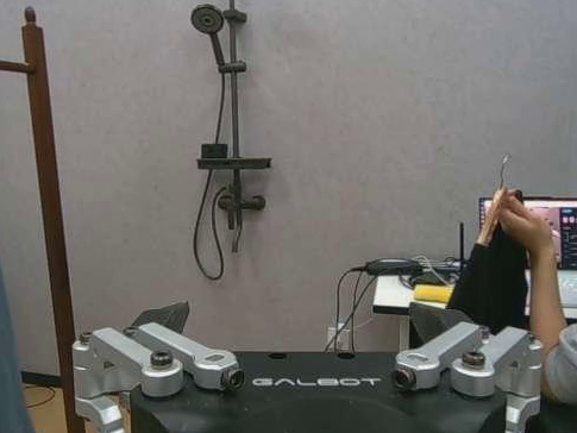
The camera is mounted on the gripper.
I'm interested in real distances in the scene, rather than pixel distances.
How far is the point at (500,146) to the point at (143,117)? about 141 cm
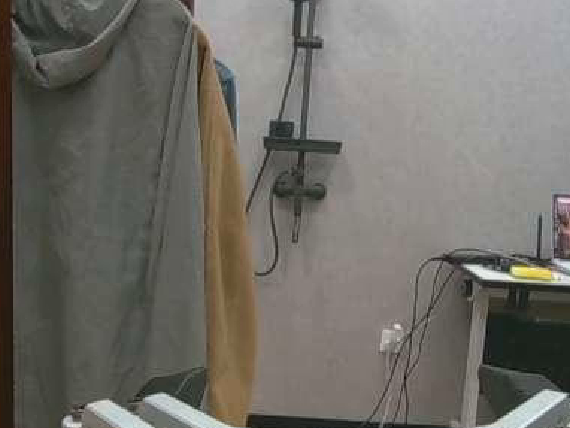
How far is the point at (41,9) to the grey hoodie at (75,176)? about 21 cm
